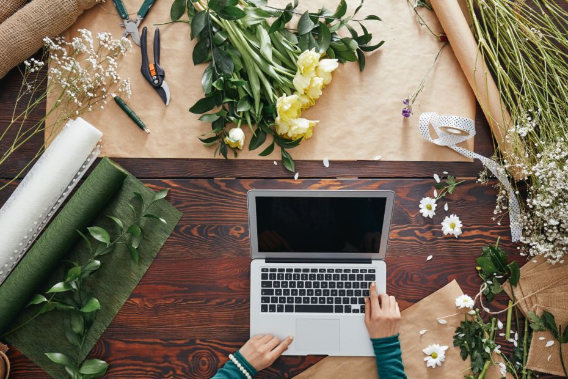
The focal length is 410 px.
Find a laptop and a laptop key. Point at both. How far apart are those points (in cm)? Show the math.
Laptop: pixel (316, 266), depth ≈ 96.3 cm
Laptop key: pixel (314, 309), depth ≈ 97.0 cm
Difference in the image plane ≈ 10.3 cm
Depth difference = 97.0 − 96.3 = 0.7 cm
Total distance = √(difference in the image plane² + depth difference²) = √(10.3² + 0.7²) = 10.3 cm
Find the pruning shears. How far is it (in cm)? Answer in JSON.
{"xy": [155, 67], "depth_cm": 101.9}
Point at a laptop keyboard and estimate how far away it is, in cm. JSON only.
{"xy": [315, 290], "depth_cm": 97.2}
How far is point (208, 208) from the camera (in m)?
1.030
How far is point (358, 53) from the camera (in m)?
1.021
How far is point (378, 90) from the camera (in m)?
1.037
